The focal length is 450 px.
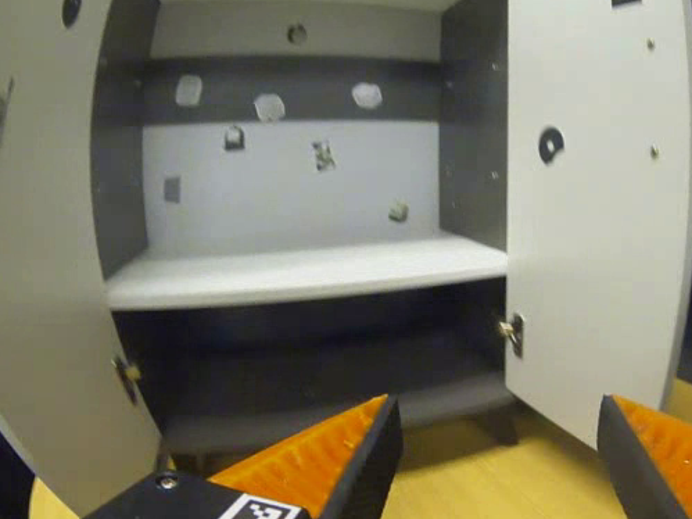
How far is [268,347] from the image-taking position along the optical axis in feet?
2.432

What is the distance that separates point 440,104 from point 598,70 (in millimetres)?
414

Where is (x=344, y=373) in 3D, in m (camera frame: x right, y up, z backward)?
(-0.010, -0.190, -0.640)

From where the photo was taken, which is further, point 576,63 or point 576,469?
point 576,469

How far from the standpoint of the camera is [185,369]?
2.194 ft

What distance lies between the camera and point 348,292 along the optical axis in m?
0.485

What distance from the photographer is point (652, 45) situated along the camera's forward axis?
0.237 meters

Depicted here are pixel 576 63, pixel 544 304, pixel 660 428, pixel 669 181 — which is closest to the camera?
pixel 660 428

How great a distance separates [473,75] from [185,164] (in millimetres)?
469

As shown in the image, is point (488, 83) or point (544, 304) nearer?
point (544, 304)

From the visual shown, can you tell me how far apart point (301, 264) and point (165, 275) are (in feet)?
0.582

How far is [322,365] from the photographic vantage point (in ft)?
2.202

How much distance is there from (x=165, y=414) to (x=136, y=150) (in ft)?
1.337

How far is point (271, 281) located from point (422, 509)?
0.375 m

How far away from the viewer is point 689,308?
77.2 cm

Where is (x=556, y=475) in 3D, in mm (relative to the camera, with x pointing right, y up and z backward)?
(257, -352, -500)

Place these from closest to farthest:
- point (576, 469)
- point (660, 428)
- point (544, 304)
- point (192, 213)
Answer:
point (660, 428) < point (544, 304) < point (576, 469) < point (192, 213)

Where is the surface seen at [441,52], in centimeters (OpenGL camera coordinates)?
(14.3, 40.0, -66.7)

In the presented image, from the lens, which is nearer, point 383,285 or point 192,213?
point 383,285

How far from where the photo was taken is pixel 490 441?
0.609 m

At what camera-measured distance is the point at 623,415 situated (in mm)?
113

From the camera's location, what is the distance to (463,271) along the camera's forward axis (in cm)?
50.4

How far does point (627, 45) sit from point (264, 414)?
613 mm
